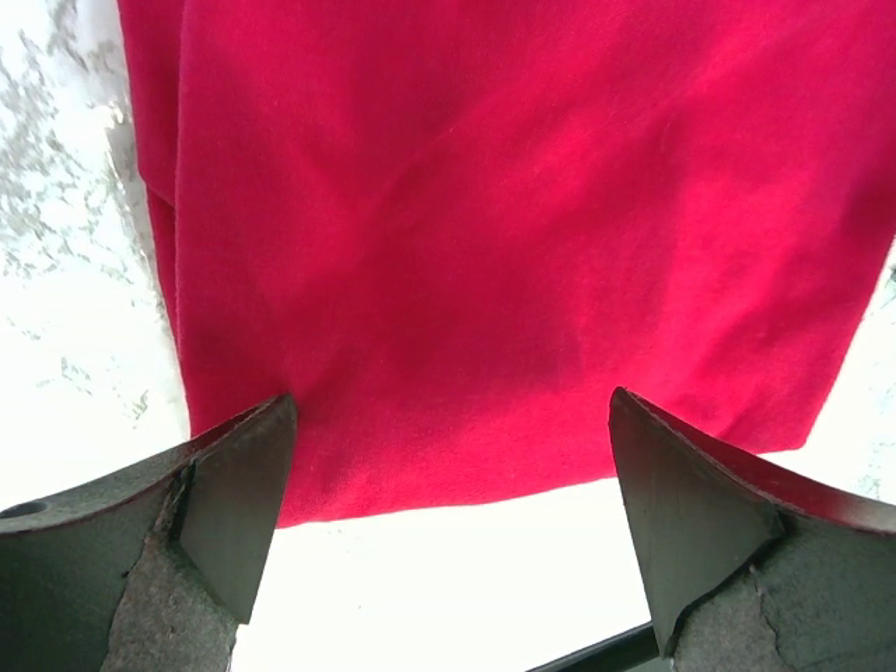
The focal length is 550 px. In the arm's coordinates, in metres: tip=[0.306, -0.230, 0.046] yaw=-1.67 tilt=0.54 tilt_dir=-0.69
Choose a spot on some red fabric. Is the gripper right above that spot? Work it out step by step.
Red fabric: at (445, 220)
Where the gripper would land: (436, 383)
Offset right in the picture ≈ 0.004 m
Offset up in the picture ≈ 0.047 m
Picture right, in the arm's axes = (cos(yaw), sin(yaw)) = (cos(-1.67), sin(-1.67)) = (-0.099, -0.995)
Picture up, in the arm's axes = (-sin(yaw), cos(yaw)) = (0.995, -0.099)
Move = offset right × picture right + offset up × picture up = 0.004 × (-0.099, -0.995) + 0.047 × (0.995, -0.099) = (0.046, -0.009) m
New position = tip + move = (0.306, -0.230) + (0.046, -0.009) = (0.352, -0.239) m
Distance to move = √(0.046² + (-0.009)²) = 0.047 m
Lined up (within 0.02 m)? 0.047 ≥ 0.02, so no
